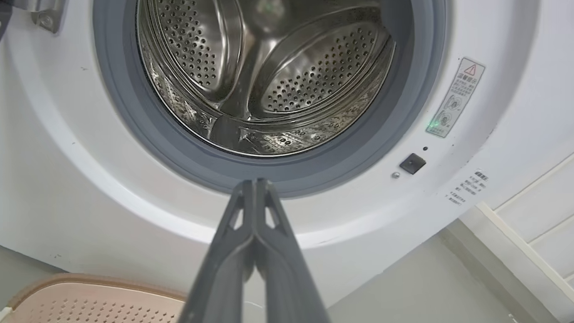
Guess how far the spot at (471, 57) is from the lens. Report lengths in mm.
Looks like 309 mm.
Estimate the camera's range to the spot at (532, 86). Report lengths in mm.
The camera is 306 mm from the spot at (532, 86).
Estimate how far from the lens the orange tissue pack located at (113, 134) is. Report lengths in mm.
This image doesn't seem to have an orange tissue pack in it.
